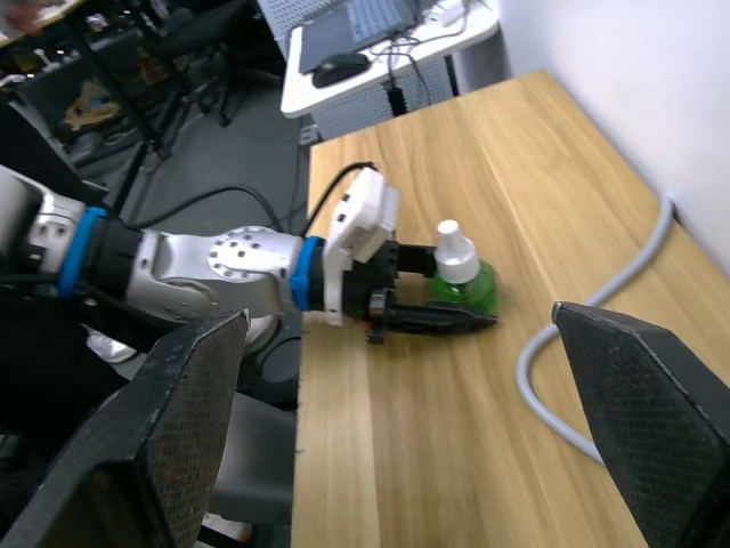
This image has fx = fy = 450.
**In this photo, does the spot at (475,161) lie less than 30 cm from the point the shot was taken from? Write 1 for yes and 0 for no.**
0

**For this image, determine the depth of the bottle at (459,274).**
29.9 cm.

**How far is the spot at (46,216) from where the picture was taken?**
27.7 cm.

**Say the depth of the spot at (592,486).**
23.8 cm.

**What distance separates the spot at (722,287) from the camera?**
28.8 cm.

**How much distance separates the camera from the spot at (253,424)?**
38.9 cm.

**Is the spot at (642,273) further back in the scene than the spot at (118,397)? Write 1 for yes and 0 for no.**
1

